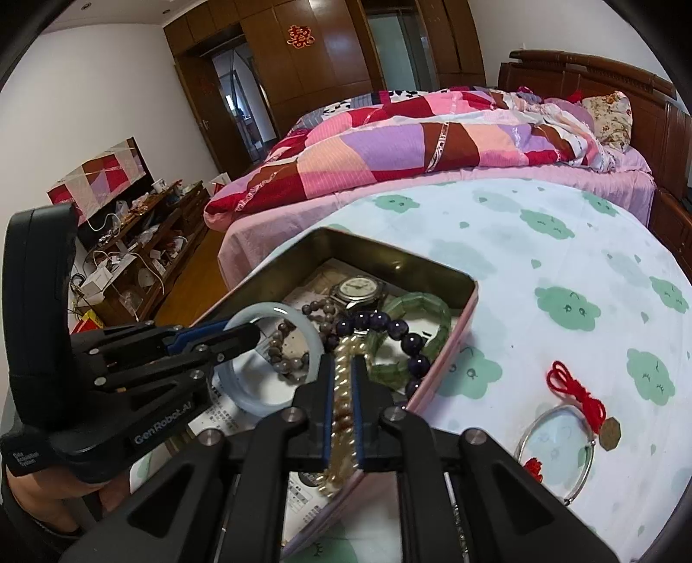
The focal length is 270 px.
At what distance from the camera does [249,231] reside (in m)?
0.770

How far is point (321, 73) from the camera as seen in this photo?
2.193 m

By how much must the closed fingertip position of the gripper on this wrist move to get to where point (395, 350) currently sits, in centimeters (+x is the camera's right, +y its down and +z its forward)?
(3.9, 0.1, 4.8)

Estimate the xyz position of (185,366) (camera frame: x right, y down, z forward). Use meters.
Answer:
(-0.076, 0.035, 0.113)

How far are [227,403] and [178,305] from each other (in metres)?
1.485

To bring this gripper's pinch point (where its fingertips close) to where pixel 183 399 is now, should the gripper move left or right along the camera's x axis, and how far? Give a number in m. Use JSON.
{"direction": "left", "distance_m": 0.067}

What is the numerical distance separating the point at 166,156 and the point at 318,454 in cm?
286.4

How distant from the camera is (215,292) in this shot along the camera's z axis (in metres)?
1.373

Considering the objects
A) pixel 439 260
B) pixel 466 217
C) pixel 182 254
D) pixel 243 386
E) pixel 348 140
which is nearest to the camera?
pixel 243 386

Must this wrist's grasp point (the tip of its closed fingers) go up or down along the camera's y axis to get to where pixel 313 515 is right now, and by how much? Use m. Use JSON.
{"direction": "down", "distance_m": 0.085}

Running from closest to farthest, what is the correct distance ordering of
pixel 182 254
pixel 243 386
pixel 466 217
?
pixel 243 386 → pixel 466 217 → pixel 182 254

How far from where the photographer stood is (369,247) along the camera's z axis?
0.207m

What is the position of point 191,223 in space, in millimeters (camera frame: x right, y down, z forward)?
(-1181, -584, 1852)

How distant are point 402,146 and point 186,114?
2.983 m

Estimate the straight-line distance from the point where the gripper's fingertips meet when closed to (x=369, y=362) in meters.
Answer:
0.034

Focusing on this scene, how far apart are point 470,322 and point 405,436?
0.116 metres

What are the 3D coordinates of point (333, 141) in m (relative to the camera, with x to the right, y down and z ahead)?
(-0.014, -0.489, 0.744)

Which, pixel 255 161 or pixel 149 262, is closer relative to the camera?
pixel 149 262

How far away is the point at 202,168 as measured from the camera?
2.543 metres

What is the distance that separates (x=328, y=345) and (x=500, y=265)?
167 mm

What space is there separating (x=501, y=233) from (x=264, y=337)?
0.250 metres

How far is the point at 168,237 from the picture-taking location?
1633mm

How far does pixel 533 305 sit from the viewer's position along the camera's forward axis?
0.556 feet

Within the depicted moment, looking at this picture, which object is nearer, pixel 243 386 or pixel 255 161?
pixel 243 386

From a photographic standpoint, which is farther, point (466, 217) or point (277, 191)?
point (277, 191)

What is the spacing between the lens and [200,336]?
0.497 ft

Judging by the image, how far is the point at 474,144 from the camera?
2.128 feet
